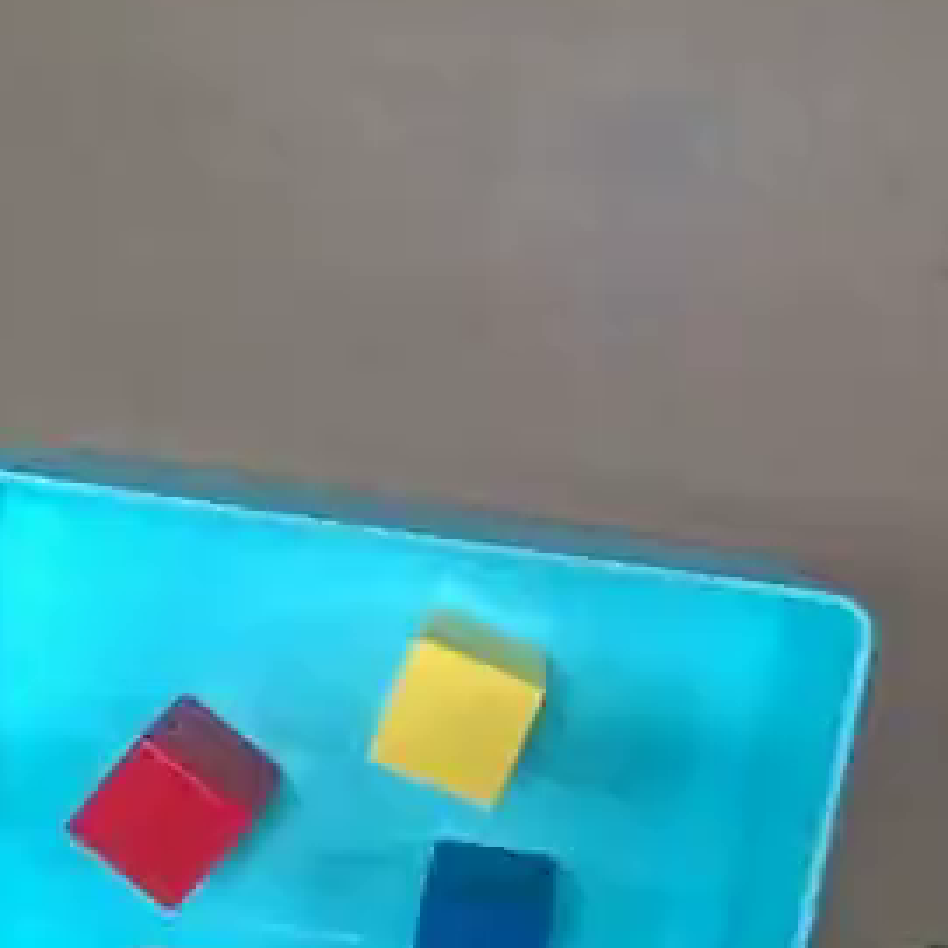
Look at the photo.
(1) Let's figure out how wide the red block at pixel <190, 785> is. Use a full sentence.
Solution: The red block at pixel <190, 785> measures 6.5 cm across.
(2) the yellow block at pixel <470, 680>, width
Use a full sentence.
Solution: To grasp the yellow block at pixel <470, 680>, the gripper must open about 5.1 cm.
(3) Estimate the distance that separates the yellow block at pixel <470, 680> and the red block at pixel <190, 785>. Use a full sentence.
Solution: The yellow block at pixel <470, 680> and the red block at pixel <190, 785> are 10.7 cm apart.
